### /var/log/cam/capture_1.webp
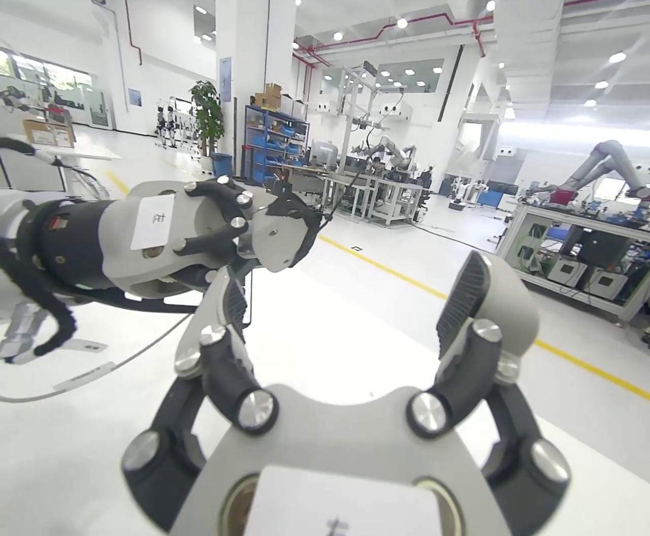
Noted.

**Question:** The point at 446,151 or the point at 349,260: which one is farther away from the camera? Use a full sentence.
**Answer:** Of the point at 446,151 and the point at 349,260, the more remote from the camera is the point at 446,151.

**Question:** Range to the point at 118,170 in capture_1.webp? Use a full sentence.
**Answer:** The range from the camera to the point at 118,170 in capture_1.webp is 335 cm.

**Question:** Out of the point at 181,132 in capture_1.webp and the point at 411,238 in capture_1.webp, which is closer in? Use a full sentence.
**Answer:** In the comparison between the point at 181,132 in capture_1.webp and the point at 411,238 in capture_1.webp, the closer to the camera is the point at 411,238 in capture_1.webp.

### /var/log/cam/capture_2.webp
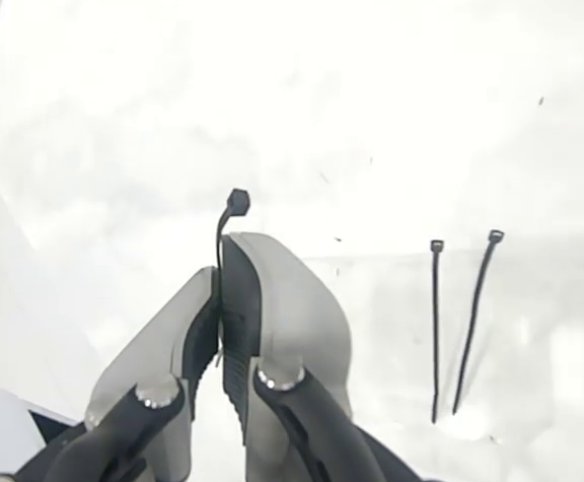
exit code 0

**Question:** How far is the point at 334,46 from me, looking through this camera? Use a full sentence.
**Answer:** The point at 334,46 lies at roughly 27 cm from the camera.

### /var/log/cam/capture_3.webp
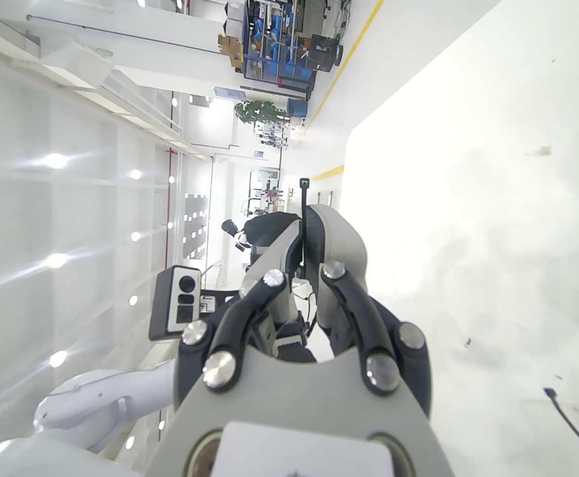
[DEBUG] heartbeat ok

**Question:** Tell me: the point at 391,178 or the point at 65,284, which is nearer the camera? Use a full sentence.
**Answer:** Weighing the point at 391,178 against the point at 65,284 for camera distance, the nearer is the point at 391,178.

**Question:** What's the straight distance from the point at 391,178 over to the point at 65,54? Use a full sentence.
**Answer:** The Euclidean distance from the point at 391,178 to the point at 65,54 measures 543 cm.

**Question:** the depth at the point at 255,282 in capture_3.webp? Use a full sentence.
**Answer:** The camera sees the point at 255,282 in capture_3.webp at a depth of 9 cm.

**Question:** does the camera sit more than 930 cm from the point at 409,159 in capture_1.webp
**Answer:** No

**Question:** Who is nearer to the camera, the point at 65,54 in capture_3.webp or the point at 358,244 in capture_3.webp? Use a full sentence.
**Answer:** Depth-wise, of the point at 65,54 in capture_3.webp and the point at 358,244 in capture_3.webp, the nearer is the point at 358,244 in capture_3.webp.

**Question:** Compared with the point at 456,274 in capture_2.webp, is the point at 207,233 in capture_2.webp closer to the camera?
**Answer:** No

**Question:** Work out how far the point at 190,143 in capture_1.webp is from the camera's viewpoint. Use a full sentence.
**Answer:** Along the camera's viewing axis, the point at 190,143 in capture_1.webp is 504 cm out.

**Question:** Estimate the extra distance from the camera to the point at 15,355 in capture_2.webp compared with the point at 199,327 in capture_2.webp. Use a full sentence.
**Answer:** The offset in depth of the point at 15,355 in capture_2.webp relative to the point at 199,327 in capture_2.webp is 170 cm.

